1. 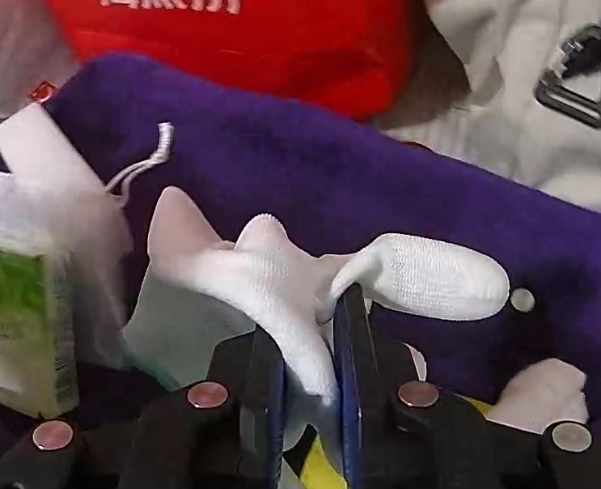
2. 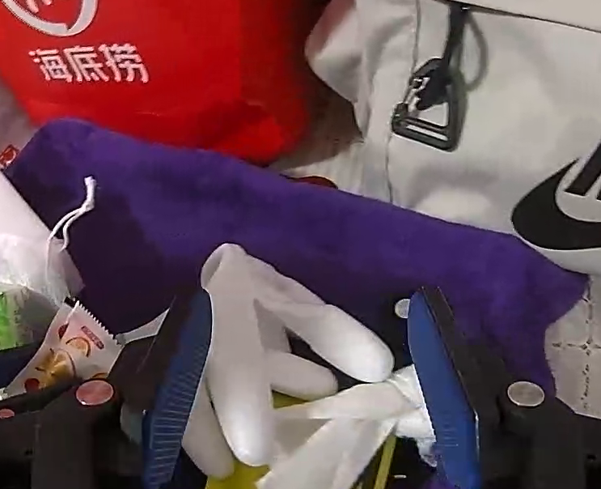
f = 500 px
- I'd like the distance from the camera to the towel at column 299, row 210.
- Roughly 257 millimeters.
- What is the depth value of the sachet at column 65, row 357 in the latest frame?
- Roughly 206 millimeters.
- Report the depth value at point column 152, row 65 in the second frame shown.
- Roughly 248 millimeters.
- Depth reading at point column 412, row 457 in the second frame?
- Roughly 197 millimeters.
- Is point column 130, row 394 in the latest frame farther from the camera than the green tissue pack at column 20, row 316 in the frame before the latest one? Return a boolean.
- False
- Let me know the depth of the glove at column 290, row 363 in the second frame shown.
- Roughly 186 millimeters.
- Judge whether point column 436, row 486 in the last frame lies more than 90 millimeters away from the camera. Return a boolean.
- True
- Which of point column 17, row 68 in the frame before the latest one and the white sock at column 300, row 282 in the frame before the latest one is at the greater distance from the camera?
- Point column 17, row 68 in the frame before the latest one.
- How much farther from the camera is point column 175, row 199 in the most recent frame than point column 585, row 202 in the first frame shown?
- 107 millimeters.
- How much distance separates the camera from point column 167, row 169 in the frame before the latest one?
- Roughly 266 millimeters.
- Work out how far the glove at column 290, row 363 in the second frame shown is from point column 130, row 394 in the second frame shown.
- Roughly 111 millimeters.
